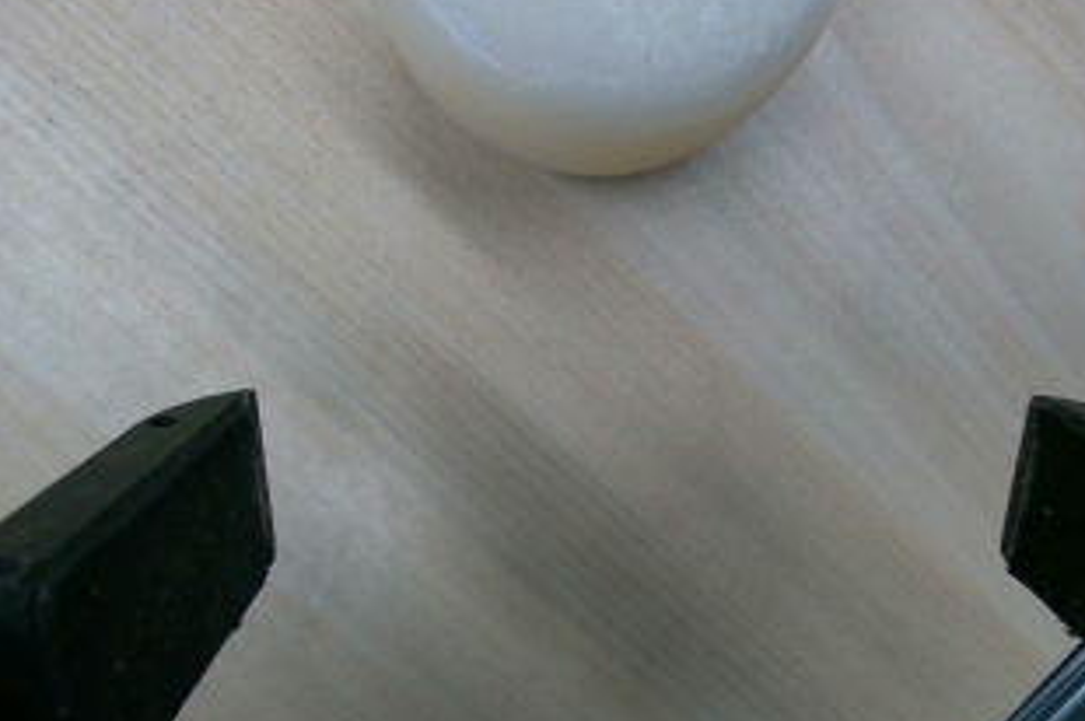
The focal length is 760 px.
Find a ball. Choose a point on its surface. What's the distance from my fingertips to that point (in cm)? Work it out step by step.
Where the fingertips would meet: at (629, 414), depth ≈ 11.2 cm
Ball: at (610, 43), depth ≈ 9.2 cm
Forward = object depth − fingertip depth = 9.2 − 11.2 = -2.0 cm
Right of the fingertips ≈ -0.4 cm
Down from the fingertips ≈ -4.6 cm
Straight-line distance = √(forward² + right² + down²) = √((-2.0)² + (-0.4)² + (-4.6)²) = 5.0 cm
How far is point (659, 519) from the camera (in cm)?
13.7
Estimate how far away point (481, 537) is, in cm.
13.5
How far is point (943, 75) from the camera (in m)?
0.131
